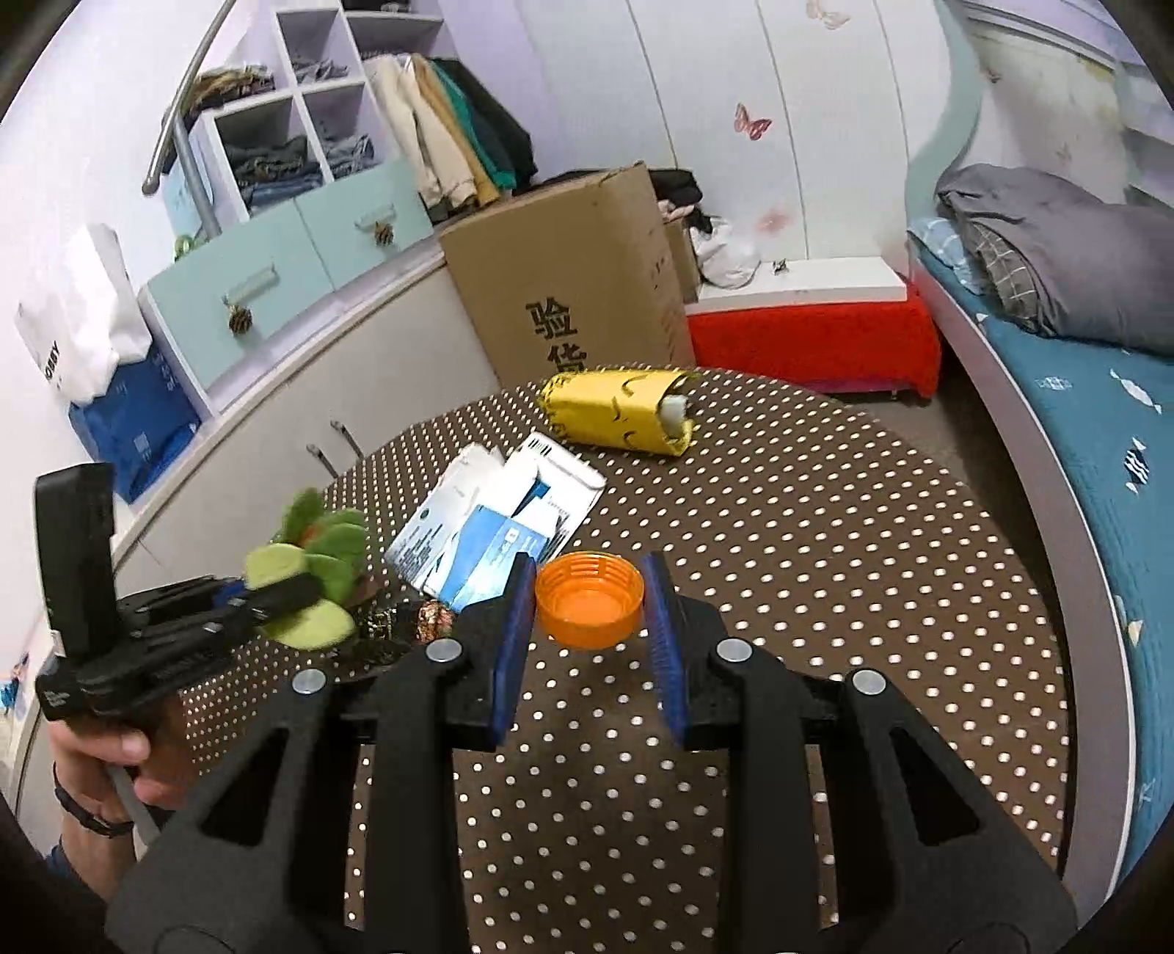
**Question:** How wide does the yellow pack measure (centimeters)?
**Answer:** 5.0 centimeters

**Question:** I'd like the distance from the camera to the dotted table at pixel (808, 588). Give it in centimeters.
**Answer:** 17.9 centimeters

